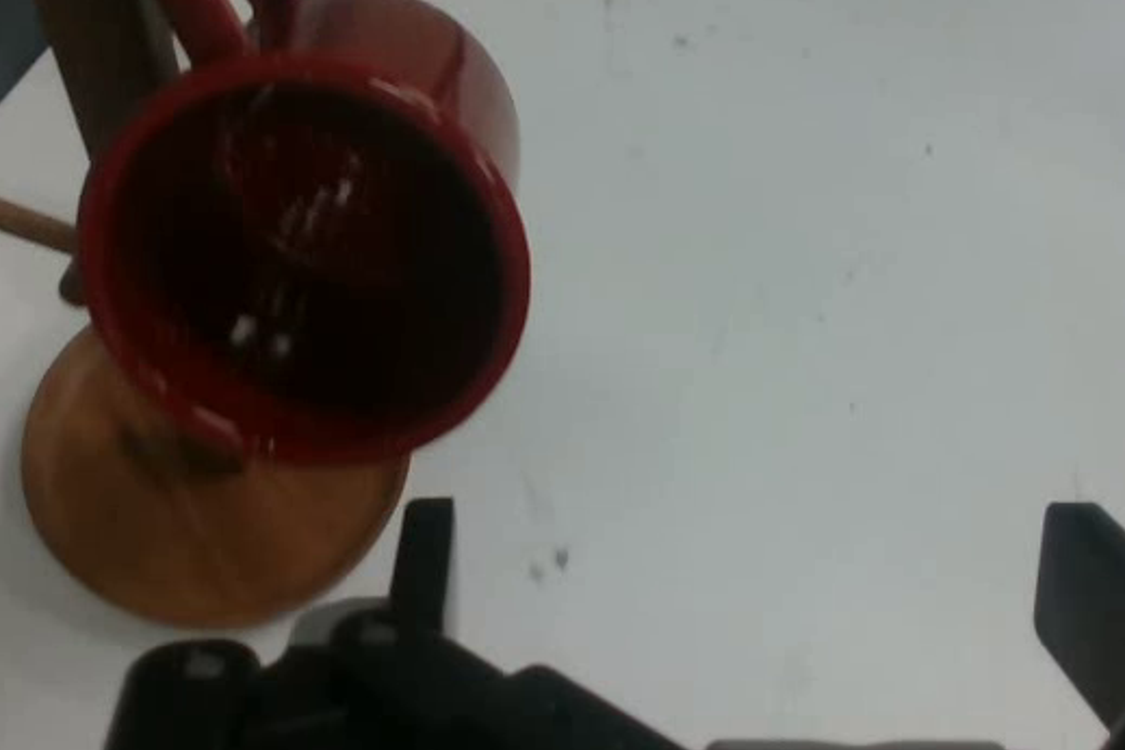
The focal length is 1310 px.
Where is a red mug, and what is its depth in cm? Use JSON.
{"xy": [306, 256], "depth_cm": 36.3}
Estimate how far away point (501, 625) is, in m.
0.500
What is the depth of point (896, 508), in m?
0.540
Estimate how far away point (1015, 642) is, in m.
0.515
